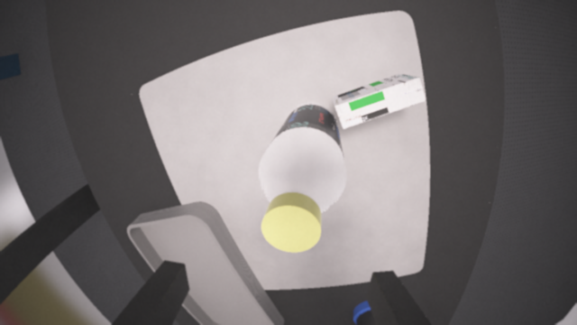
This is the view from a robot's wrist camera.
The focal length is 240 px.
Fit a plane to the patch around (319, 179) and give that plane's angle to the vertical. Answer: around 26 deg
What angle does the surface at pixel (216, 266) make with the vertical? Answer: around 90 deg
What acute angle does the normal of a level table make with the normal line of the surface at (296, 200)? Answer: around 90 deg
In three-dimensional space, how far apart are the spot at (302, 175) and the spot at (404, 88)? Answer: around 5.5 in
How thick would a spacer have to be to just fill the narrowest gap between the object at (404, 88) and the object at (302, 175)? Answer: around 0.2 in
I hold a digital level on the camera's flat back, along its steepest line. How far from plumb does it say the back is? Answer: around 65 deg
